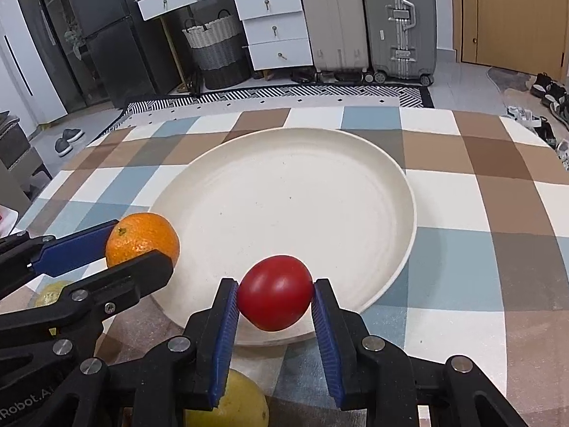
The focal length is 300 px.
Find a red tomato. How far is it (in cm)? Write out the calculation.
Location: (275, 293)
Edges: (248, 320), (304, 264)
Size in the image = sqrt((304 - 248)**2 + (320 - 264)**2) = 79 px
Physical size ~ 3.1 cm
Distance = focal length * physical size / size in the image = 300 * 3.1 / 79 = 11.8 cm
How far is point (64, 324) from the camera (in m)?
0.08
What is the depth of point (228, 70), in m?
1.62
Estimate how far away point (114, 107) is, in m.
2.09
